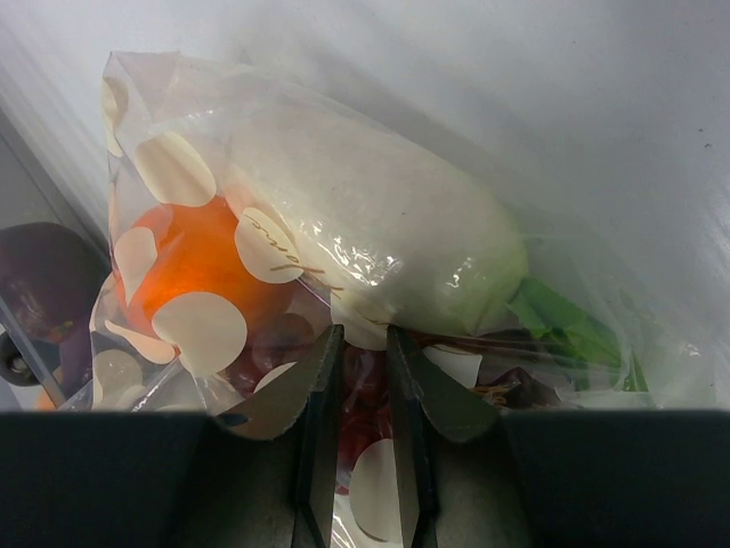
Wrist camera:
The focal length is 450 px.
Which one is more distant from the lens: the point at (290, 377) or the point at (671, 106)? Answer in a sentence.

In terms of distance to the camera, between the point at (290, 377) and the point at (671, 106) the larger belongs to the point at (671, 106).

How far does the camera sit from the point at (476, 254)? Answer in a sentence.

The point at (476, 254) appears at a camera distance of 119 mm.

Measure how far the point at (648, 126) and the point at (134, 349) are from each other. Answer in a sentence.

Between the point at (648, 126) and the point at (134, 349), the distance is 176 mm.

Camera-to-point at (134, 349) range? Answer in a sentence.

The point at (134, 349) sits 154 mm from the camera.

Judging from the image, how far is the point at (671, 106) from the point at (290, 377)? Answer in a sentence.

The distance separating the point at (671, 106) and the point at (290, 377) is roughly 123 mm.

